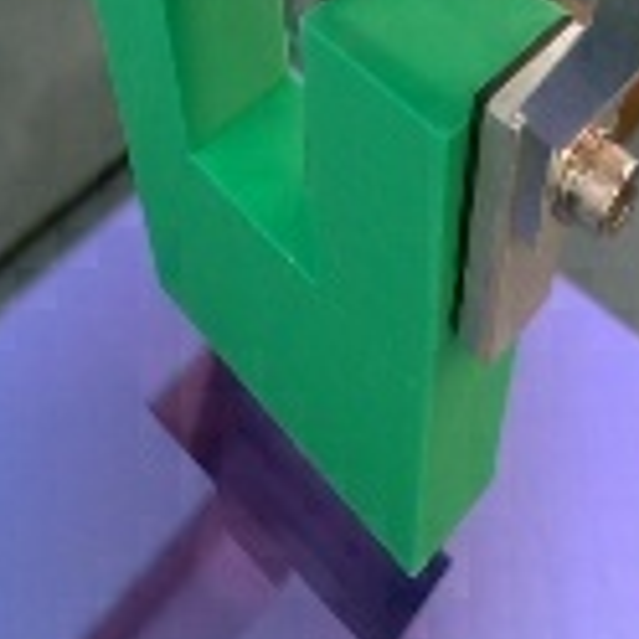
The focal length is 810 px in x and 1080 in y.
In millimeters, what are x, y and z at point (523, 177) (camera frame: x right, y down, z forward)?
(30, -15, 117)

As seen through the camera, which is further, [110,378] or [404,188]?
[110,378]

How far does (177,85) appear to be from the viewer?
17.7 centimetres

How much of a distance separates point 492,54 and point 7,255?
30.5 centimetres

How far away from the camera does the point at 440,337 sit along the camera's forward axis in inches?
5.61

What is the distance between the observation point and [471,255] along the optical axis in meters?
0.13

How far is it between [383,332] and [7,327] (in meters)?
0.18

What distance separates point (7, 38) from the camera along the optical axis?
380mm

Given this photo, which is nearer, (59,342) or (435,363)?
(435,363)

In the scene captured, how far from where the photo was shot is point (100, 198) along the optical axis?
0.40 m

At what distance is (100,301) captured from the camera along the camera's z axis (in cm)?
29.6

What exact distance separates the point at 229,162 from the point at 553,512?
133mm

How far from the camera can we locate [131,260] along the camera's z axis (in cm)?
30.6

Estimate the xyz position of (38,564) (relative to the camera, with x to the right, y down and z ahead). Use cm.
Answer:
(-8.4, 5.6, 24.4)

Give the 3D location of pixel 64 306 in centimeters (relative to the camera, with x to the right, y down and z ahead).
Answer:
(-9.1, -0.3, 29.6)

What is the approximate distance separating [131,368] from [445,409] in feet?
0.50

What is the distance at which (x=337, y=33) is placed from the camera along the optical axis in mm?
128

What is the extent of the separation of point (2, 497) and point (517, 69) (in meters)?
0.20

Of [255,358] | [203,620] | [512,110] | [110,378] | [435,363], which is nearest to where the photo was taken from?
[512,110]

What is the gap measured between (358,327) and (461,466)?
39 millimetres

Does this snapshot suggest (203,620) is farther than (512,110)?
Yes

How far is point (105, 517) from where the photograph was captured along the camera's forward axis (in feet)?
0.82

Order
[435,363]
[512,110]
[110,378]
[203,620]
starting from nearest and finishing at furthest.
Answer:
[512,110] < [435,363] < [203,620] < [110,378]
